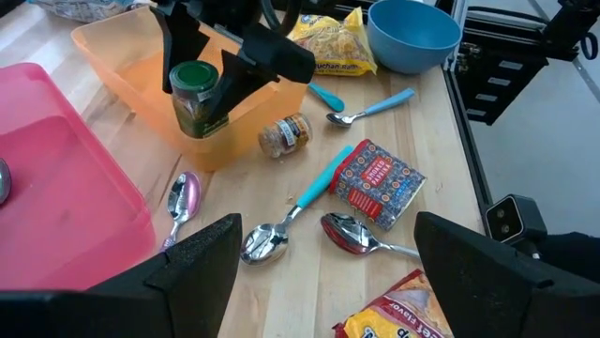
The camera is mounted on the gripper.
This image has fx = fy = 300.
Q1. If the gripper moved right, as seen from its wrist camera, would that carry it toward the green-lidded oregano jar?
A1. No

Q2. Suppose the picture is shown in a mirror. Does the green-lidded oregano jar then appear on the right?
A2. Yes

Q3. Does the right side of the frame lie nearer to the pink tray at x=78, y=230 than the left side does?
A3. No

